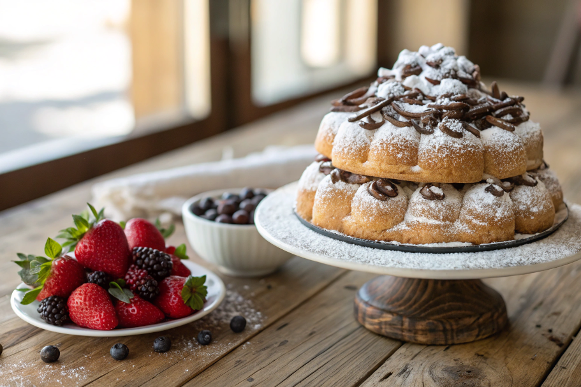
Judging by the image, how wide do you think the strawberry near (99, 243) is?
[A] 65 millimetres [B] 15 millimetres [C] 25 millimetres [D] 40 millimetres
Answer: [D]
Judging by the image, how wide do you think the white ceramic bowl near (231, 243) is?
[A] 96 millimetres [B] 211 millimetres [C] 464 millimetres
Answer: [A]
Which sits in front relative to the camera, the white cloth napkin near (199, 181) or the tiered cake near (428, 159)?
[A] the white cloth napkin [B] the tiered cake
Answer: [B]
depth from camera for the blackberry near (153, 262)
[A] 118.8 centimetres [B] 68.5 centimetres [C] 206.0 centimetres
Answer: [B]
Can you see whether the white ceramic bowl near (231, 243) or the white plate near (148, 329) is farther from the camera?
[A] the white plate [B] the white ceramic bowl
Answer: [B]
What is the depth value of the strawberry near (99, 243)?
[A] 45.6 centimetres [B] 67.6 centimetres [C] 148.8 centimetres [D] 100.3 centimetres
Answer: [B]
